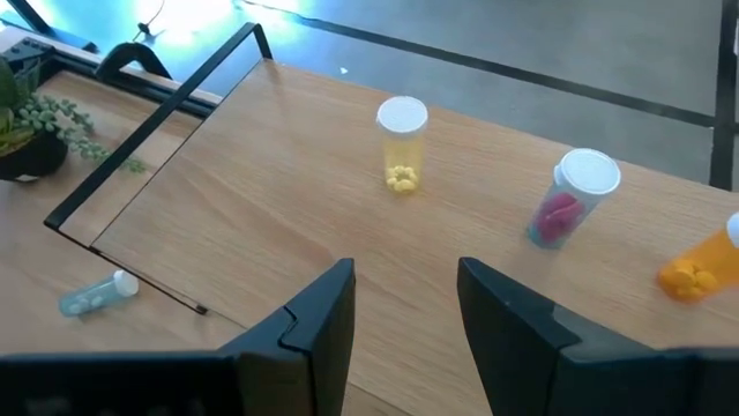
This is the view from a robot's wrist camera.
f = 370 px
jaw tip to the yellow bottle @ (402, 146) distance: 10.6 cm.
